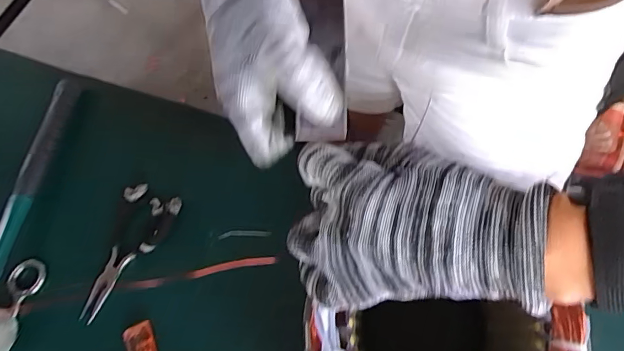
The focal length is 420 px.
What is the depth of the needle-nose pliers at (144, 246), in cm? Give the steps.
Opposite edges: (140, 184), (91, 324)
Physical size across the view ~ 14.3 cm
Size in the image = sqrt((140 - 91)**2 + (324 - 184)**2) = 148 px
Depth = focal length * physical size / size in the image = 420 * 14.3 / 148 = 40.6 cm
